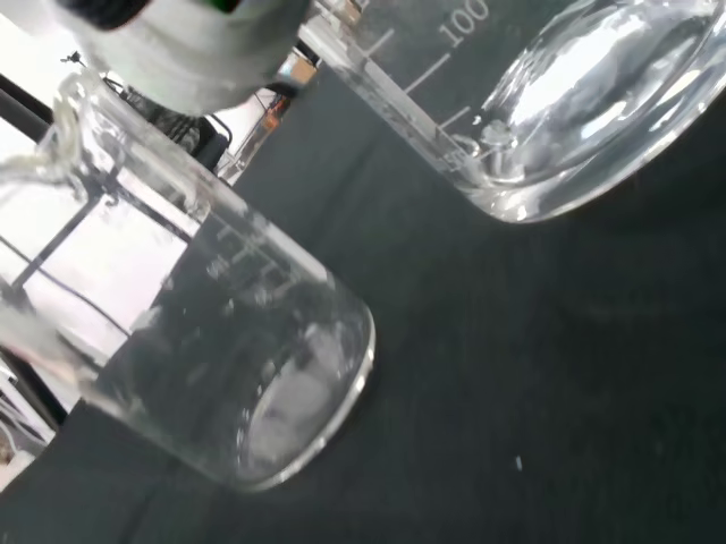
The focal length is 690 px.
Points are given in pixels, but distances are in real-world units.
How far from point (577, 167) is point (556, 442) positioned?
58 mm

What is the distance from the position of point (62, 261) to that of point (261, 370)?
0.170ft

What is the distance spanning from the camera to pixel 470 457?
0.427ft

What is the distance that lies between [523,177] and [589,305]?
3.4cm

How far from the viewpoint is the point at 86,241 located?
0.491 ft

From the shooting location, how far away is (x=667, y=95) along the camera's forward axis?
0.133m

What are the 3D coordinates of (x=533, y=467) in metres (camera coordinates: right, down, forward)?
(0.028, 0.033, 0.117)

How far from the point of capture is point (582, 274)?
0.462 ft

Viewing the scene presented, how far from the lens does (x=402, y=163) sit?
0.271 metres

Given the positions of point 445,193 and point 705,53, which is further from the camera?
point 445,193

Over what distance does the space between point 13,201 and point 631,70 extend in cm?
12.6

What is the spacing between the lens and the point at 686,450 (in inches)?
3.86

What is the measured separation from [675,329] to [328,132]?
317 millimetres

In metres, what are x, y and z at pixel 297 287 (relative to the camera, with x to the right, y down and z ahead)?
(-0.018, 0.004, 0.177)

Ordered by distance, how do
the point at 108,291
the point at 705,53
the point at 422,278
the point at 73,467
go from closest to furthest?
the point at 705,53 < the point at 108,291 < the point at 422,278 < the point at 73,467

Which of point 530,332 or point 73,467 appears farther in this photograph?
point 73,467

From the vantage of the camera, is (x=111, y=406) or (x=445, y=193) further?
(x=445, y=193)

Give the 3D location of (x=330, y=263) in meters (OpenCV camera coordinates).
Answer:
(-0.013, -0.004, 0.257)

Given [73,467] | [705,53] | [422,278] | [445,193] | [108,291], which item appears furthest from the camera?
[73,467]

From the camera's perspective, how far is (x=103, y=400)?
162 millimetres

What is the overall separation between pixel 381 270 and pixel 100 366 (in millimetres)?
92

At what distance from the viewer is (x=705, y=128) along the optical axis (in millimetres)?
143

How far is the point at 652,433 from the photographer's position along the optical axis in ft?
0.341
